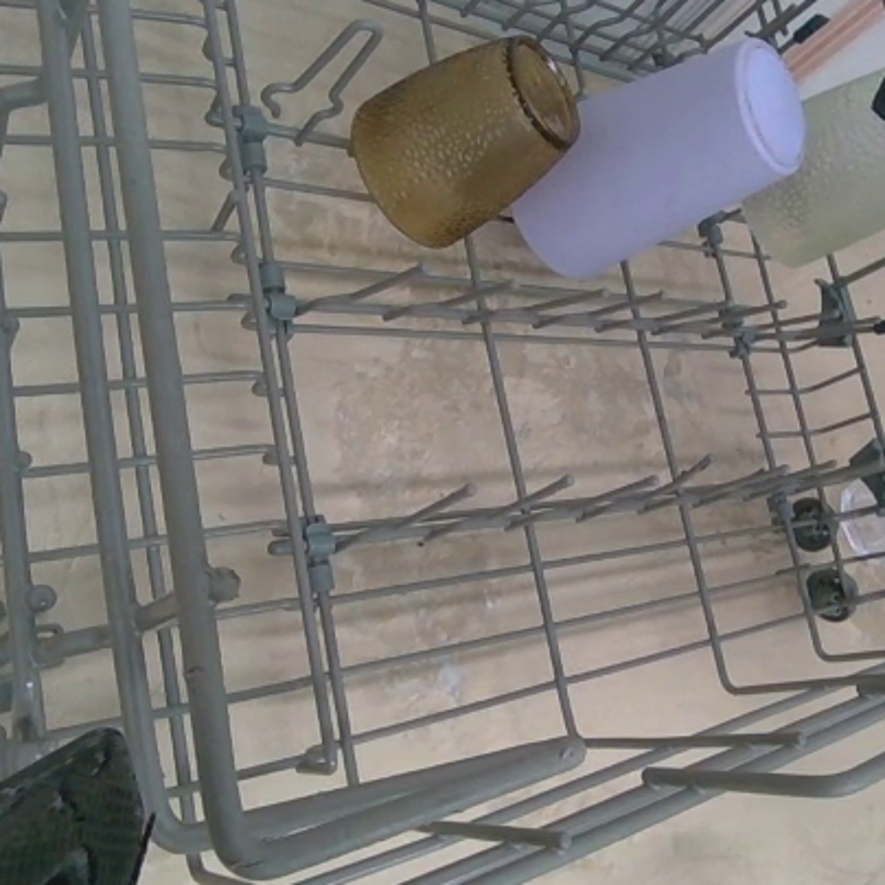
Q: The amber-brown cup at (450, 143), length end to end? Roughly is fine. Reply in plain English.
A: It measures roughly 9 cm.
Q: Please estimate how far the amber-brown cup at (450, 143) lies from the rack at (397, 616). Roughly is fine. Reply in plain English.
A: My estimate is 21 cm.
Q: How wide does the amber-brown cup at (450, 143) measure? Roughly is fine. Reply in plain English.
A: It's about 6 cm across.
